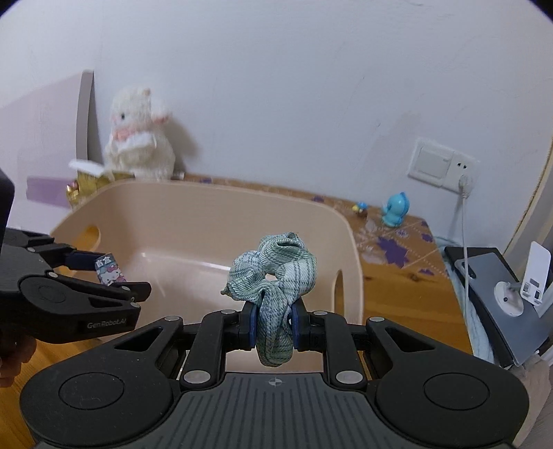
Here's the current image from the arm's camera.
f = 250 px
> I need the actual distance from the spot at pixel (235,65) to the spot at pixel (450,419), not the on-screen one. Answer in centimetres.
54 centimetres
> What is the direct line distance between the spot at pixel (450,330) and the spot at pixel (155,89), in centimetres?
70 centimetres
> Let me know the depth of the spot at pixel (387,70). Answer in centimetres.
36 centimetres
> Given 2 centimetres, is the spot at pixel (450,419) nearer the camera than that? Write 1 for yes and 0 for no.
0
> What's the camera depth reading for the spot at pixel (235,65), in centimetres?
40 centimetres
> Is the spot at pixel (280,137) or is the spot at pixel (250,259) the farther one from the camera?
The spot at pixel (280,137)
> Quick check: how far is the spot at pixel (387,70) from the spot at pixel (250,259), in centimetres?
44 centimetres
